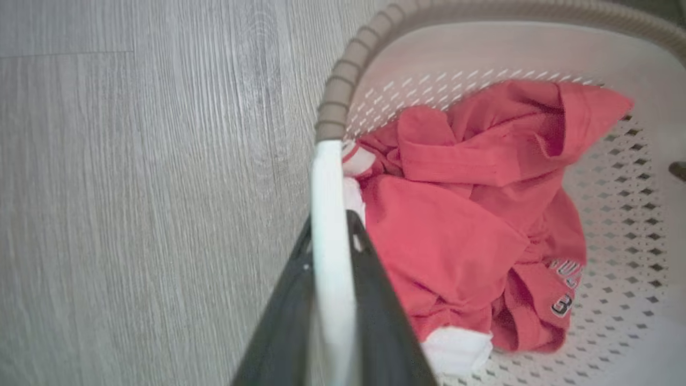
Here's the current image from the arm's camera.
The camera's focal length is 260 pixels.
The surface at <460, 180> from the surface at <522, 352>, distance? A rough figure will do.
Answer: ~0.16 meters.
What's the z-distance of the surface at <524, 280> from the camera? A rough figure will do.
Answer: ~0.21 meters.
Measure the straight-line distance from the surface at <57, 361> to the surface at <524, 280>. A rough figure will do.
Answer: ~0.36 meters.
